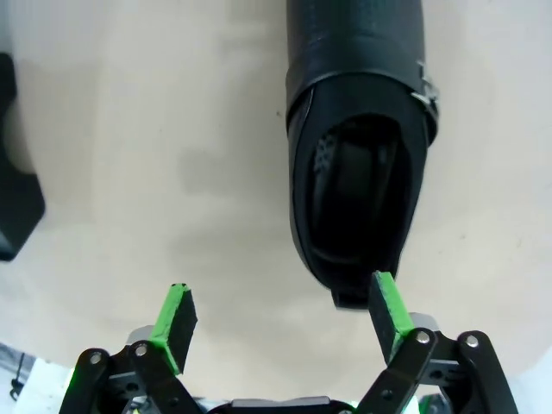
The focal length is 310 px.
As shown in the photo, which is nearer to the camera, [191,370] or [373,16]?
[373,16]

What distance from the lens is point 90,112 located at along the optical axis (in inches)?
8.38

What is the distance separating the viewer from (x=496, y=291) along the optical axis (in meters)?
0.283

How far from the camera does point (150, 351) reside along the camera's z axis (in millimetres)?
89

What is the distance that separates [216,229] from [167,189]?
5.3 centimetres

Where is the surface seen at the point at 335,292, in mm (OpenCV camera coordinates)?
(32, 42, 162)

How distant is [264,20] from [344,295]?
17.9 centimetres

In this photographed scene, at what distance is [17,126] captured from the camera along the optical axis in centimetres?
21.6

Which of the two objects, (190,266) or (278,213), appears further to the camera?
(190,266)

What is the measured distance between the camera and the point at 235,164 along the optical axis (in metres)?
0.231

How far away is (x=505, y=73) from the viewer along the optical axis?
180mm

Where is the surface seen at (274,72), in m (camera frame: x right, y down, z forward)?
(-0.001, -0.096, 0.198)

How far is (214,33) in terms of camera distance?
185 mm

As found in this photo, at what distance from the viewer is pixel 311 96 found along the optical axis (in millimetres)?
125

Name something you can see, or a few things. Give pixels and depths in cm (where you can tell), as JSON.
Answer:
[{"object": "black shoe", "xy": [358, 147]}, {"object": "table", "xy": [156, 172], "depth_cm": 23.6}]

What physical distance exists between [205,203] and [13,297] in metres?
0.372

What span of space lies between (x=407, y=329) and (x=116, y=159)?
0.238 metres

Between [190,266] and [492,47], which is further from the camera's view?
[190,266]
